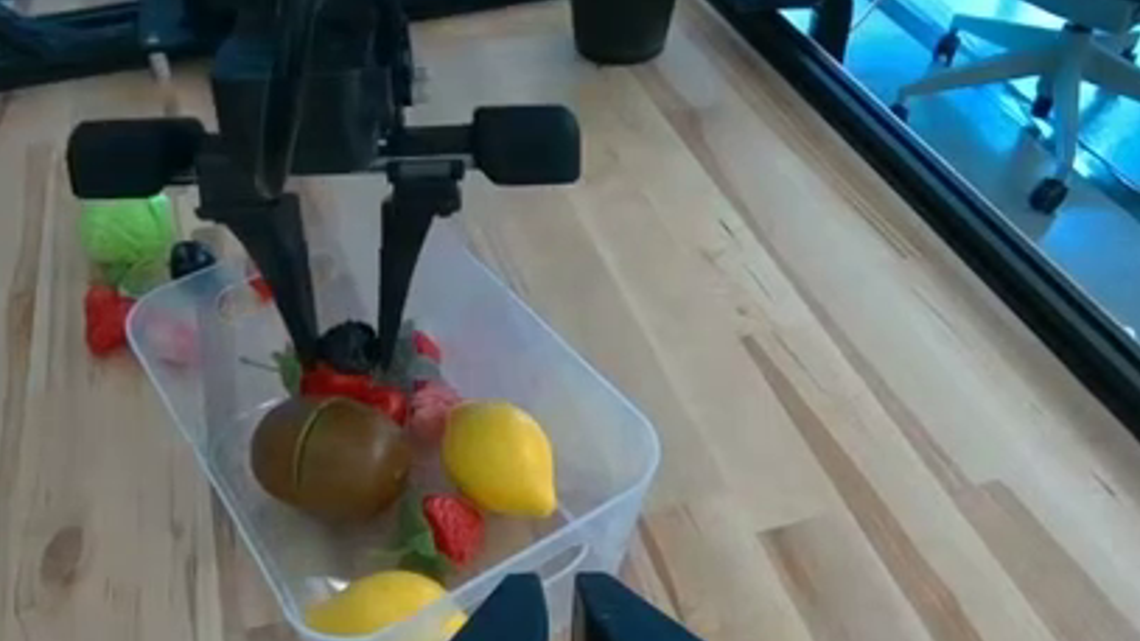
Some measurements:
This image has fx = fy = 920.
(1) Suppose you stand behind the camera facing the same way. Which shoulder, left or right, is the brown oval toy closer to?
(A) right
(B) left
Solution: B
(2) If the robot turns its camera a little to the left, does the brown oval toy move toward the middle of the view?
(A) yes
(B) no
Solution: A
